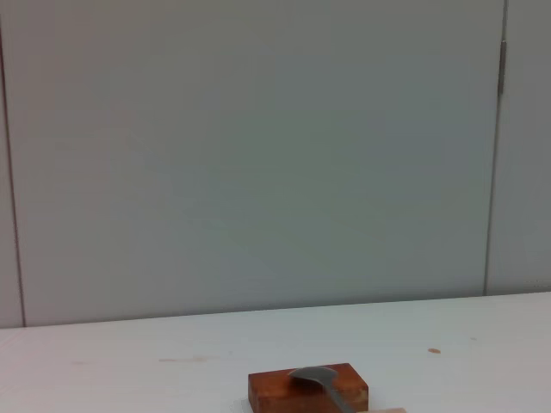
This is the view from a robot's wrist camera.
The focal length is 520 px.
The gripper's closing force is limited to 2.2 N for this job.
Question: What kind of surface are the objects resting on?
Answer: They are on a plain white tabletop with a few small marks on it.

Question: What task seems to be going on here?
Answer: Possibly handling a spoon-like utensil and a block

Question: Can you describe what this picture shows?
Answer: A grey spoon-like utensil leans on a reddish-brown wooden block on a white surface, in front of a pale grey panelled wall.

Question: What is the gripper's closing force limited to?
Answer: 2.2 N

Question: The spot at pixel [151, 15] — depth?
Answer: about 384 millimetres

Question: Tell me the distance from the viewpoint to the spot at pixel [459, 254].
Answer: about 478 millimetres

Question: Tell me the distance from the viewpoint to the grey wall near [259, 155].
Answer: about 423 millimetres

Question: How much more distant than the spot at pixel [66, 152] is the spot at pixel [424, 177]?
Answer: about 61 millimetres

